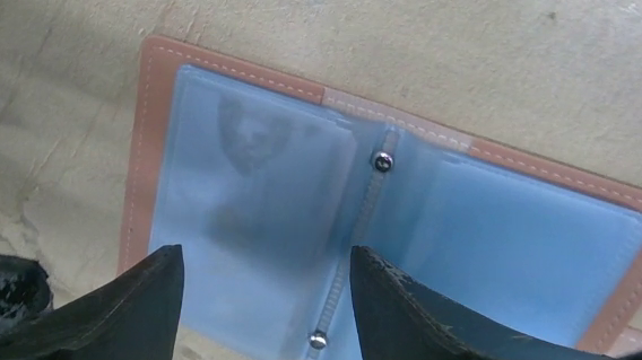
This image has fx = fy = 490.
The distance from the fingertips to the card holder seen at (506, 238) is 70mm.
